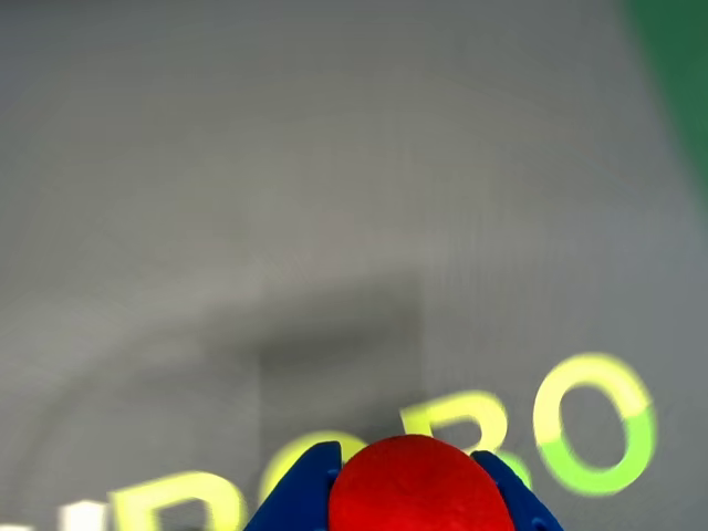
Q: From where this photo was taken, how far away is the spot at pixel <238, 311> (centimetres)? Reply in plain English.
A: Depth: 12.8 centimeters.
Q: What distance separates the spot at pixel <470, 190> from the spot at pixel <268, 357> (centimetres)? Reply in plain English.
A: Around 9.3 centimeters, point to point.
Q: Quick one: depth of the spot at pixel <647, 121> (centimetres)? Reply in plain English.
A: Looks like 15.0 centimeters.
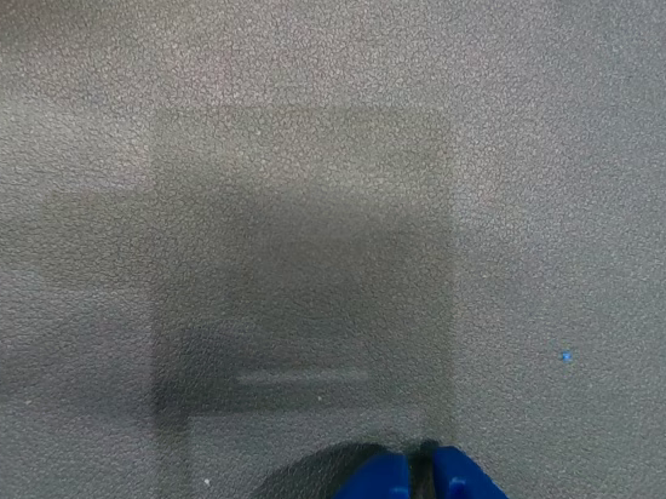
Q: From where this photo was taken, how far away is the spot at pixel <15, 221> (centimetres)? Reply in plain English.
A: Depth: 6.2 centimeters.
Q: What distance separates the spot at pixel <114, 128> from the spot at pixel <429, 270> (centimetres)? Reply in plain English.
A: Around 5.5 centimeters, point to point.
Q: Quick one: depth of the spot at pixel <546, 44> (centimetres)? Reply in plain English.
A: Looks like 7.3 centimeters.
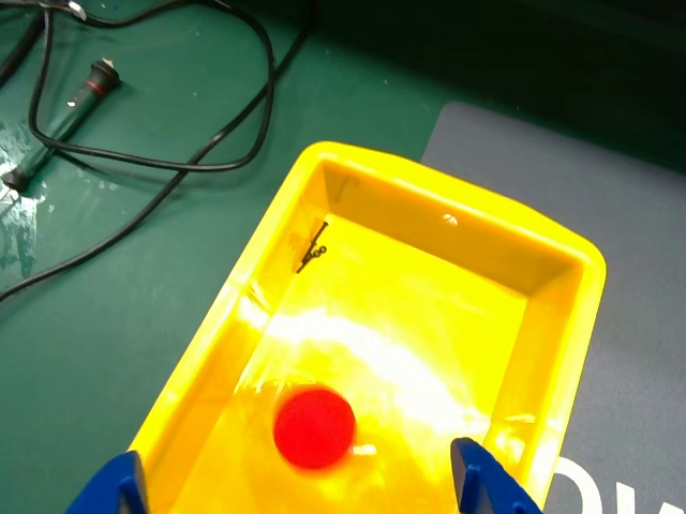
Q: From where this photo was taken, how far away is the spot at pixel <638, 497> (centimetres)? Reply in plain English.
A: Depth: 17.9 centimeters.
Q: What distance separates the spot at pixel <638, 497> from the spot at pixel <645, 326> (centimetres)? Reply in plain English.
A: Around 8.9 centimeters, point to point.
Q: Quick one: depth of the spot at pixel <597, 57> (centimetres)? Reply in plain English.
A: Looks like 27.5 centimeters.
